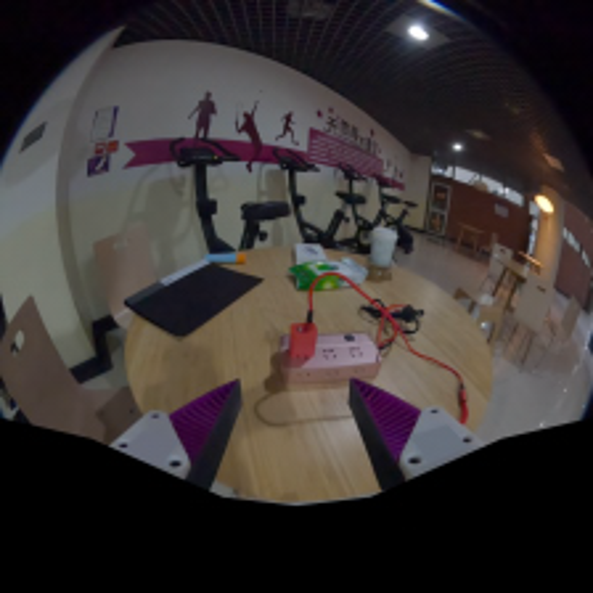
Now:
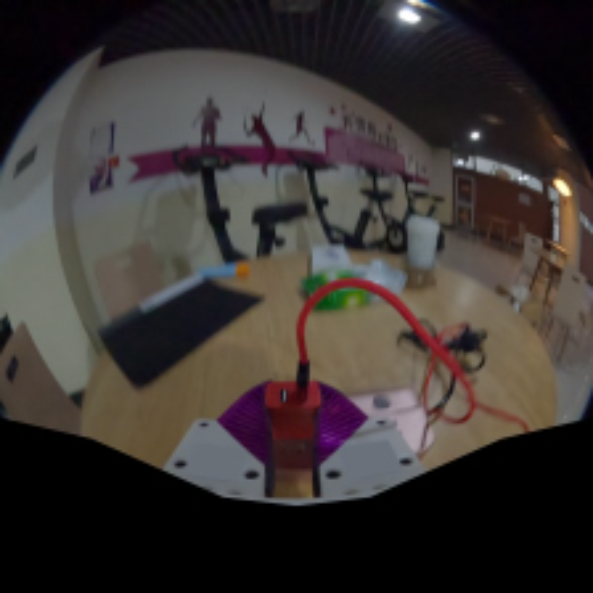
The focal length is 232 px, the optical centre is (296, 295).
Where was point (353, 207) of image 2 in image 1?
[327, 207]
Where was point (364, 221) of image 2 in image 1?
[337, 220]
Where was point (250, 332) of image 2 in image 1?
[257, 302]
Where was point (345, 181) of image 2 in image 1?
[322, 182]
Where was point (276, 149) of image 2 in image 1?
[262, 146]
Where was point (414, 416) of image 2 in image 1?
[370, 348]
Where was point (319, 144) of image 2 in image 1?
[302, 144]
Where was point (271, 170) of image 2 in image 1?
[255, 167]
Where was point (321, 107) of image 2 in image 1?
[309, 109]
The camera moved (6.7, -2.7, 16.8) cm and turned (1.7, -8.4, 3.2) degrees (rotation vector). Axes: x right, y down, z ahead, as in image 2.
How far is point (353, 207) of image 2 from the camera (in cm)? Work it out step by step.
Same point in image 1: (327, 207)
Lens distortion: too large to triangulate
Estimated depth ~ 307.7 cm
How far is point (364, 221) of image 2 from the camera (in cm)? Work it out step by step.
Same point in image 1: (337, 220)
Lens distortion: small
Corrected for the turn = (337, 220) rotated by (-1.7, 8.4, -3.2) degrees = (368, 222)
Disparity in x = 368 - 364 = 4 px, too small to triangulate
Estimated depth ~ 189.9 cm
